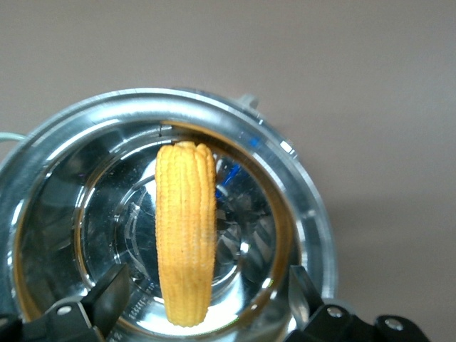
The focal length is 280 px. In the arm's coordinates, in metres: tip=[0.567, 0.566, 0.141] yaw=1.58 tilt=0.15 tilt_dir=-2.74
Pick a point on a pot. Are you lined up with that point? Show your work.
Pot: pixel (100, 221)
Spot straight below the gripper: (224, 234)
Offset right in the image ~ -0.118 m
Offset up in the image ~ 0.016 m
Image right, in the arm's axes = (cos(yaw), sin(yaw)) = (cos(1.58), sin(1.58)) = (-0.009, 1.000)
Image up, in the arm's axes = (-sin(yaw), cos(yaw)) = (-1.000, -0.009)
Move = offset right * image right + offset up * image up = -0.118 * (-0.009, 1.000) + 0.016 * (-1.000, -0.009) = (-0.015, -0.118) m
Target = tip + move = (0.567, 0.566) + (-0.015, -0.118) = (0.552, 0.448) m
Length of the move = sqrt((-0.015)**2 + (-0.118)**2) = 0.119 m
Lined up (within 0.02 m)? 0.119 >= 0.02, so no
